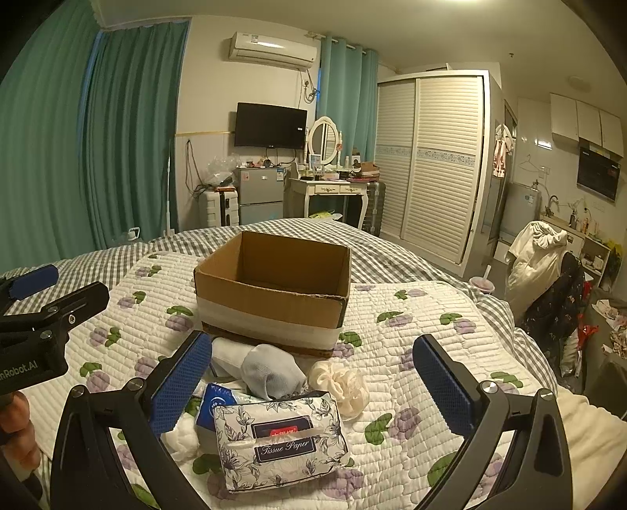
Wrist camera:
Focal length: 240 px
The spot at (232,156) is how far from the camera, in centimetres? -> 202.4 centimetres
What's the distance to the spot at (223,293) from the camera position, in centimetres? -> 31.0 centimetres
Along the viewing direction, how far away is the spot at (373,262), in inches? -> 24.3 inches
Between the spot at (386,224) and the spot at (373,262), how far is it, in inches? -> 94.3 inches
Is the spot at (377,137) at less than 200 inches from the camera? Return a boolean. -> True
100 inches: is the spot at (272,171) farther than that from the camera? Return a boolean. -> False
